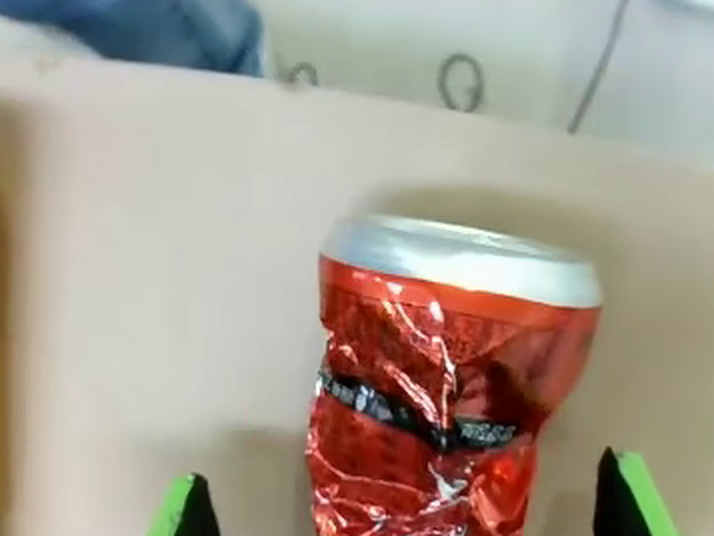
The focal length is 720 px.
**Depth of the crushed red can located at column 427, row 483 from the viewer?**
~4.5 inches.

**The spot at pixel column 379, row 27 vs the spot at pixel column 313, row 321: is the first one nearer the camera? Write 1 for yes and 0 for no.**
0

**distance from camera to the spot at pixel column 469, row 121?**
~5.7 inches.

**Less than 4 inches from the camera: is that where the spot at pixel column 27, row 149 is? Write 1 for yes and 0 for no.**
0

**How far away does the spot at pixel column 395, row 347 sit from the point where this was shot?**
~4.4 inches.

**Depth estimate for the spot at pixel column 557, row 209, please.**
~5.8 inches.

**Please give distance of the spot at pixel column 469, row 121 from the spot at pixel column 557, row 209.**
~1.0 inches.

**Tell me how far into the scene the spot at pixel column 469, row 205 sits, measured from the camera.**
~5.8 inches.

